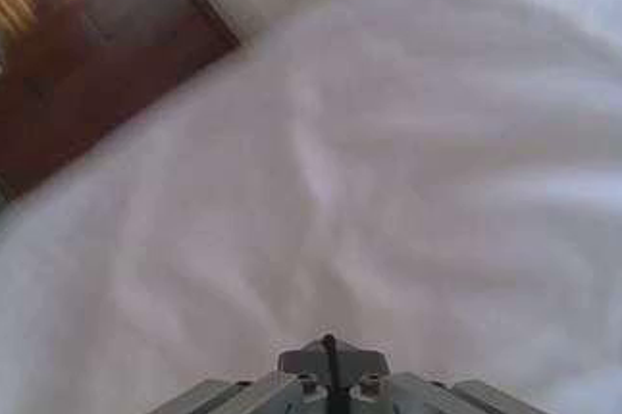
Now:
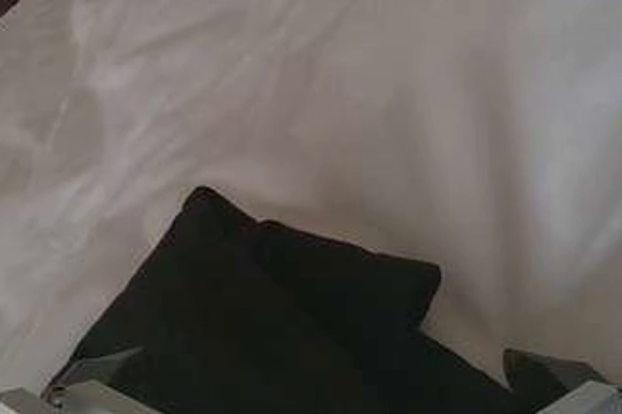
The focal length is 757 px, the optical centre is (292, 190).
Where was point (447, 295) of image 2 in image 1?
out of view
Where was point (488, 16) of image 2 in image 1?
out of view
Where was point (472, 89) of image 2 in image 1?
out of view
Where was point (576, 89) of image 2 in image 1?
out of view
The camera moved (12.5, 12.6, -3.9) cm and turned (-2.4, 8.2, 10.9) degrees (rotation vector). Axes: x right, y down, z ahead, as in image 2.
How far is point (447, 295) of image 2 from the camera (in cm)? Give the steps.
Same point in image 1: out of view, so can't triangulate
Estimated depth ≈ 22.0 cm
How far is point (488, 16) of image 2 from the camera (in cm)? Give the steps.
Same point in image 1: out of view, so can't triangulate
Estimated depth ≈ 27.7 cm
